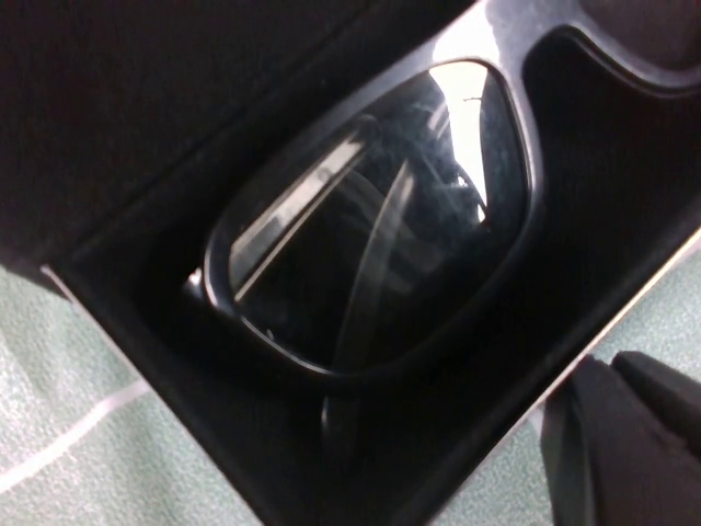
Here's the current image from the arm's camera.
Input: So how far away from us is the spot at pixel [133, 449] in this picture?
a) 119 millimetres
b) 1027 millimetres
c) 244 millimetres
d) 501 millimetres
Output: a
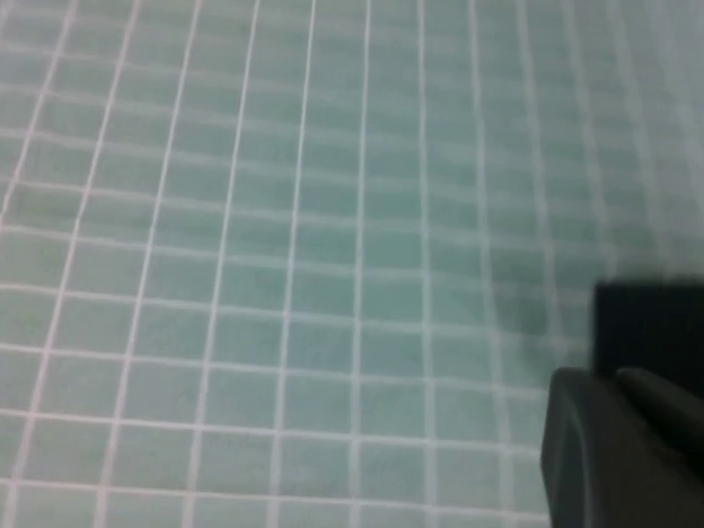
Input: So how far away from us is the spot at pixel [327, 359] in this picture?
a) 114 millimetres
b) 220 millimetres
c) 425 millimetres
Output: c
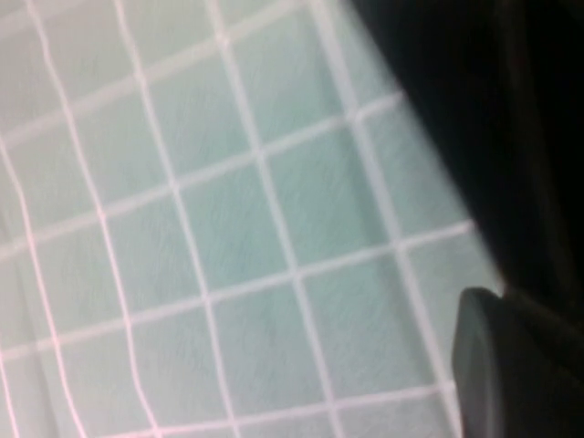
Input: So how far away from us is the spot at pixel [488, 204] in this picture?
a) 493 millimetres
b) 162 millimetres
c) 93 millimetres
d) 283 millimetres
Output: b
